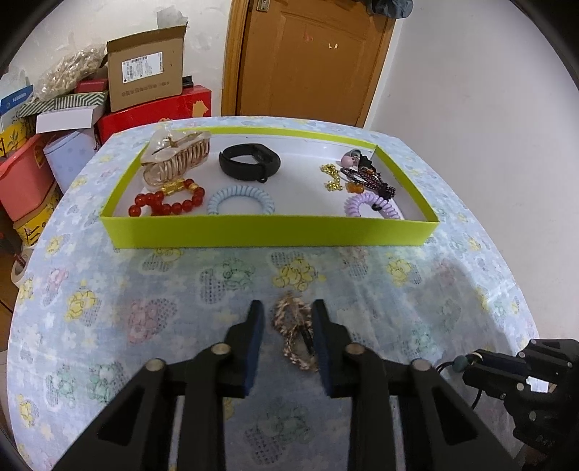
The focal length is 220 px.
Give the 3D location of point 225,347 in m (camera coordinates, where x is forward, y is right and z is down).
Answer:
(0.077, -0.023, 0.038)

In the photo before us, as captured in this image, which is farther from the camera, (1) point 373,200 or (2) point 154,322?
(1) point 373,200

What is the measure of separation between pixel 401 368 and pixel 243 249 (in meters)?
0.124

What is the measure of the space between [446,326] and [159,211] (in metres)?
0.248

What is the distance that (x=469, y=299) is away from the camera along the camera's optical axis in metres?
0.158

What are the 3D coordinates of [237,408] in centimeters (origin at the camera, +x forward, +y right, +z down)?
(9.1, -2.5, 8.2)

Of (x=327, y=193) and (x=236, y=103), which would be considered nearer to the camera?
(x=327, y=193)

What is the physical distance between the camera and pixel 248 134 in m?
0.232

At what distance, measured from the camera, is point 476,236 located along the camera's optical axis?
23.2 cm

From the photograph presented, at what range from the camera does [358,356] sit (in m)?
0.071

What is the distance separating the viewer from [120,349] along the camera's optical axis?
94 mm

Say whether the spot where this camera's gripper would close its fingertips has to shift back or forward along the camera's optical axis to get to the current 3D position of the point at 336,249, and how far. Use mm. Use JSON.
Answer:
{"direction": "forward", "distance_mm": 39}

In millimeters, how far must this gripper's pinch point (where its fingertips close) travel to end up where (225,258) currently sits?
53

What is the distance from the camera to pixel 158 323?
0.366 ft

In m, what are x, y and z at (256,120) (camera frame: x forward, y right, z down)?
(0.329, -0.052, -0.216)

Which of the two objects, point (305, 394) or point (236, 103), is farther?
point (236, 103)

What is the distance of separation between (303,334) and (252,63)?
0.955m

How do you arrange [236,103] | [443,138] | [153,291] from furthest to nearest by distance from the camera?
[443,138]
[236,103]
[153,291]

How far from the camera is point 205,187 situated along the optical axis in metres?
0.192

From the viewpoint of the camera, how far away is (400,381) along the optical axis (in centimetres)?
6.2

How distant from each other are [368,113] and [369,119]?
0.139 ft

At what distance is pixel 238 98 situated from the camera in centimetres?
76.8

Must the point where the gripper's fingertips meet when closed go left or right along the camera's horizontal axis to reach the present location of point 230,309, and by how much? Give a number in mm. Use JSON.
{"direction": "left", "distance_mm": 33}

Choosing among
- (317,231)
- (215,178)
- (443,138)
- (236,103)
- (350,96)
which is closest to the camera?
(317,231)

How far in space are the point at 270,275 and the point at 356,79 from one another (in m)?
1.296

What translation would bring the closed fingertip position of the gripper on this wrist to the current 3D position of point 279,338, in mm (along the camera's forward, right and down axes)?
(-11, -4, 16)

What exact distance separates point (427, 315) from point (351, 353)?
11.1cm
